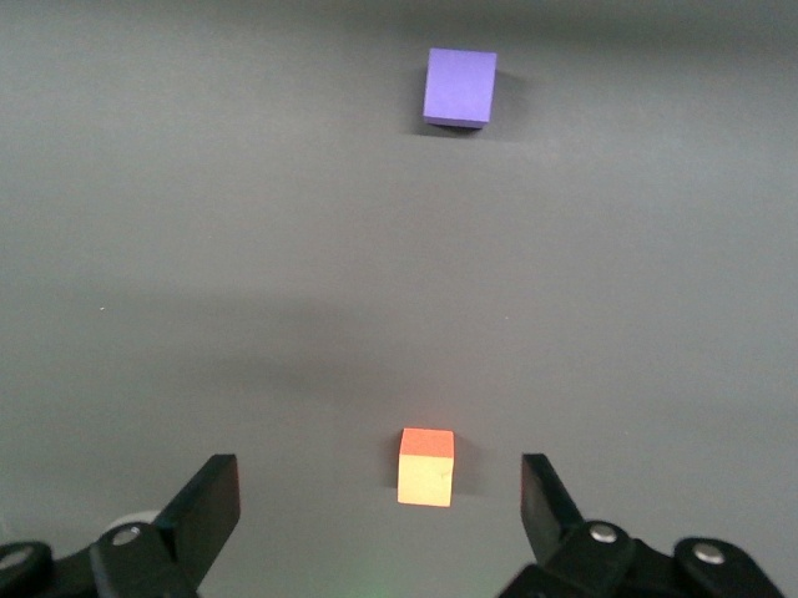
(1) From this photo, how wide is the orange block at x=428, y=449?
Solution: ~2.4 in
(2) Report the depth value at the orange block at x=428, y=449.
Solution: ~21.7 in
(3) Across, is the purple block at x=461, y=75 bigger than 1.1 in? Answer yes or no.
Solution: yes
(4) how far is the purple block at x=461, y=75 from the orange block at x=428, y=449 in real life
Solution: ~15.5 in
